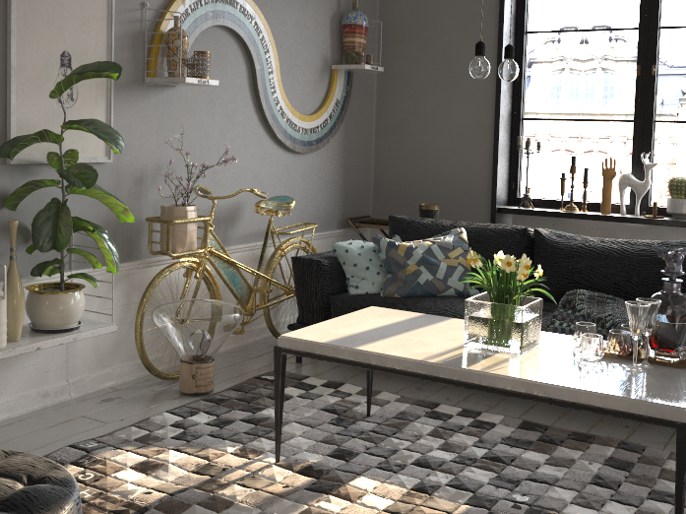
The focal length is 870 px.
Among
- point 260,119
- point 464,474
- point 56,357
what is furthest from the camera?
point 260,119

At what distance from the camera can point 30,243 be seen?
3.80 metres

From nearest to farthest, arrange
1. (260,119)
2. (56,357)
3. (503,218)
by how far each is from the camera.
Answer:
1. (56,357)
2. (260,119)
3. (503,218)

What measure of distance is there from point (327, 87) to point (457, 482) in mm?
3210

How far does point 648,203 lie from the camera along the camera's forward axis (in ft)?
18.2

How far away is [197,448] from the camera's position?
346 centimetres

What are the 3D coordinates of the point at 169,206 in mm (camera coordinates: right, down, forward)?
(-850, -250, 4264)

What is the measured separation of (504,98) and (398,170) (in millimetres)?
929

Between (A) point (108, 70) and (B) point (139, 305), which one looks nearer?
(A) point (108, 70)

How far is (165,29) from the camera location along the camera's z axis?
4.32 m

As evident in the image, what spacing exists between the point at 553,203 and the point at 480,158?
57 cm

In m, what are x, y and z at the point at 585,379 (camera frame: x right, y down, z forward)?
(0.77, 0.39, 2.80)

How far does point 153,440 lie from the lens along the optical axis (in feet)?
11.6

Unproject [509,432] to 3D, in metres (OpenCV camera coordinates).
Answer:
(0.71, 0.74, 3.78)

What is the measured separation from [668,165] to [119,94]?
111 ft

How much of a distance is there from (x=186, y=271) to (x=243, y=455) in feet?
4.36

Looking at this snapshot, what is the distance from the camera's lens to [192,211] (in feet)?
14.0

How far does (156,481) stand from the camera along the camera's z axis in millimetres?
3140

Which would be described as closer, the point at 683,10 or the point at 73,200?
the point at 73,200

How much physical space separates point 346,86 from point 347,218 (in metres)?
0.90

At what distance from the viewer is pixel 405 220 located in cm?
506

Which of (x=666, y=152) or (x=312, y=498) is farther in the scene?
(x=666, y=152)

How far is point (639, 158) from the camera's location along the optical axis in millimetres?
5553
